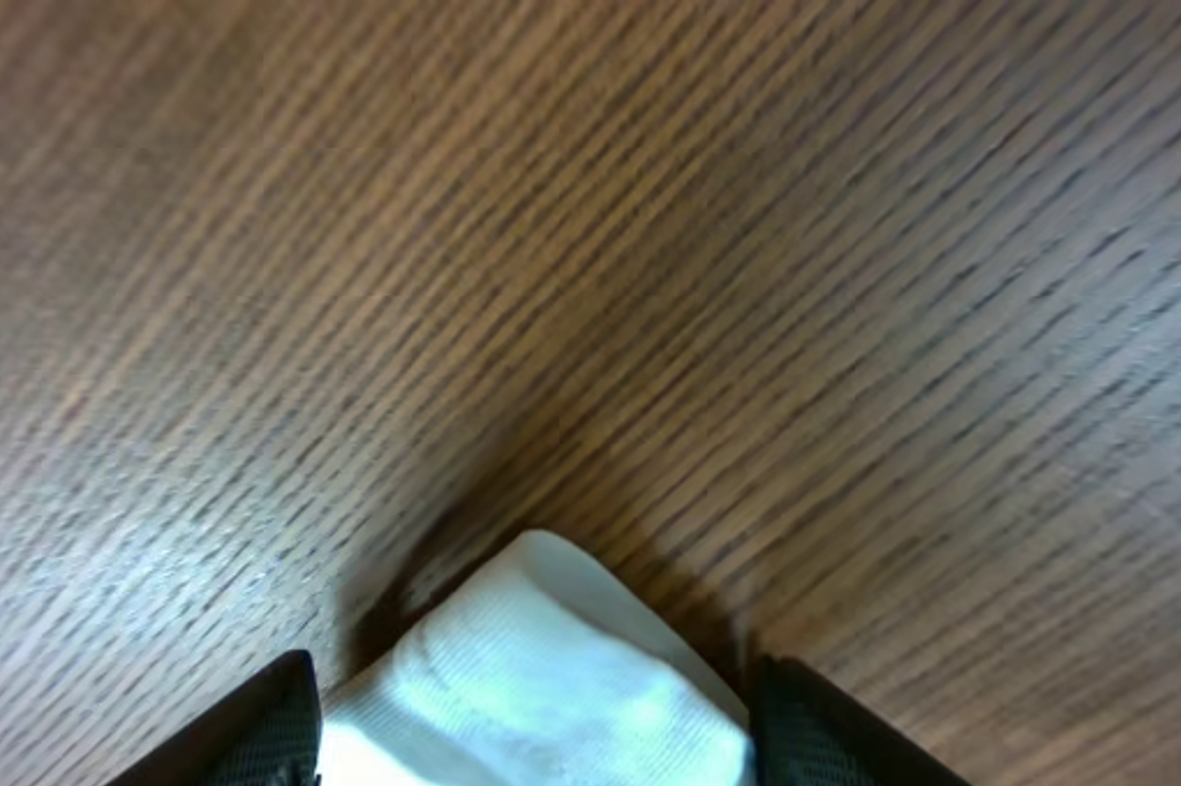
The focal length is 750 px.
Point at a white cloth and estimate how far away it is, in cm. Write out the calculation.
Position in the image: (541, 717)
Edges: (352, 681), (719, 681)
Size in pixels = 719 − 352 = 367 px
Physical size ≈ 4.7 cm
Distance = focal length × physical size ÷ size in pixels = 750 × 4.7 ÷ 367 = 9.6 cm
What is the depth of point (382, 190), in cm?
8.6
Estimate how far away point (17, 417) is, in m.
0.097
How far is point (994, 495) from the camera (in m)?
0.091
